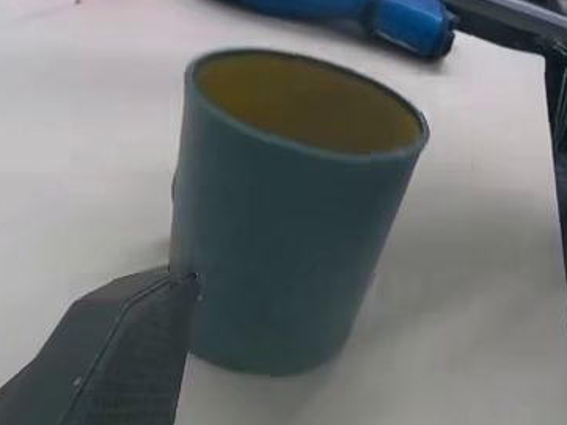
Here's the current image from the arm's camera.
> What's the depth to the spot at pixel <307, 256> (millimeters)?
The camera is 187 millimeters from the spot at pixel <307, 256>.
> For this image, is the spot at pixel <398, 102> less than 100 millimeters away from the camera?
no
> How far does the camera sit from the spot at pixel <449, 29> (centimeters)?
Around 57.1 centimeters.
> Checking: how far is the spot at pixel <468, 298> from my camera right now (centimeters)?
Roughly 27.9 centimeters.
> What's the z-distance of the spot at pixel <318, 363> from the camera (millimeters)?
About 221 millimeters from the camera.
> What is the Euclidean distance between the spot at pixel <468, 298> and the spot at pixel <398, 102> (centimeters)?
Roughly 10.9 centimeters.
